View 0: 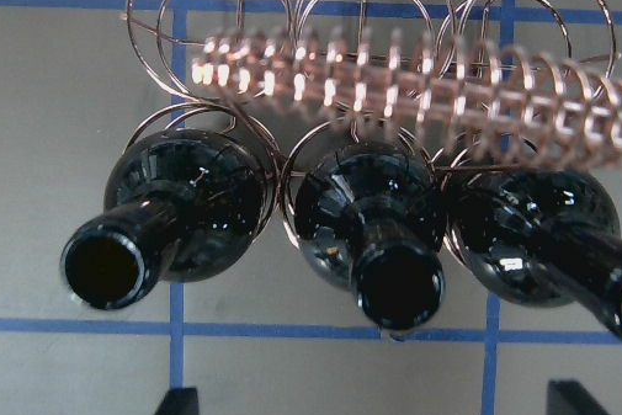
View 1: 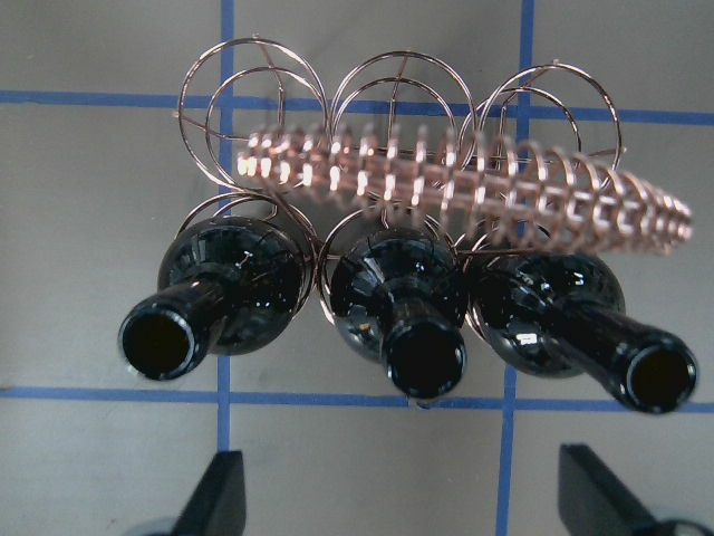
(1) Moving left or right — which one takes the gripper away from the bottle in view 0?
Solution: Right.
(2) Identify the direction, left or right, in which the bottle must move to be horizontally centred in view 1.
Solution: Right.
